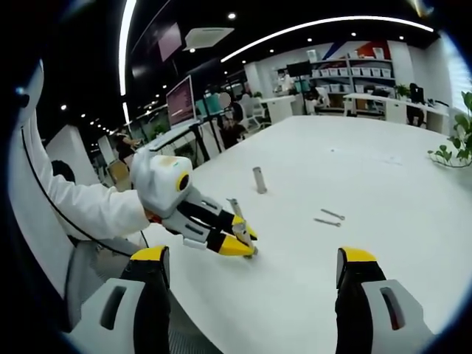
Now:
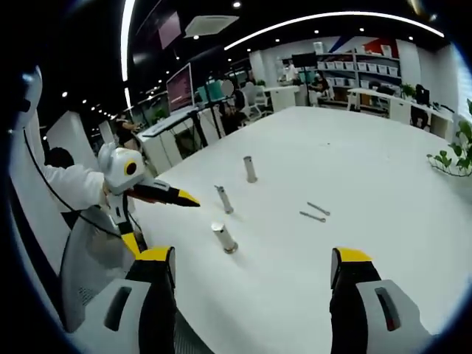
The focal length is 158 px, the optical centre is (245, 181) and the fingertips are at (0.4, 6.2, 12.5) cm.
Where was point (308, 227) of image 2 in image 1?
[323, 233]
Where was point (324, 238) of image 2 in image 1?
[341, 242]
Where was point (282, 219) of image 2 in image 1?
[297, 227]
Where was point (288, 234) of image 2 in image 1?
[305, 241]
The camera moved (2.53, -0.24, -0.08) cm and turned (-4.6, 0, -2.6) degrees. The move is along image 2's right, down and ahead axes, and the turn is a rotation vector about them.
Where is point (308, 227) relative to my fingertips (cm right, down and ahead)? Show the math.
In image 1: (323, 233)
Lens distortion: too large to triangulate
Estimated depth ≈ 24.8 cm
Right of the camera ≈ 10.9 cm
Down from the camera ≈ 7.9 cm
From the fingertips = (right, down, depth) - fingertips = (10.9, 7.9, 24.8) - (0.4, 6.2, 12.5) = (10.5, 1.7, 12.3) cm
Is that point where the fingertips would close? no
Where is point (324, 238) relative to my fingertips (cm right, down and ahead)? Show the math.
In image 1: (341, 242)
Lens distortion: too large to triangulate
Estimated depth ≈ 22.0 cm
Right of the camera ≈ 12.9 cm
Down from the camera ≈ 9.3 cm
From the fingertips = (right, down, depth) - fingertips = (12.9, 9.3, 22.0) - (0.4, 6.2, 12.5) = (12.5, 3.1, 9.5) cm
Is that point where the fingertips would close? no
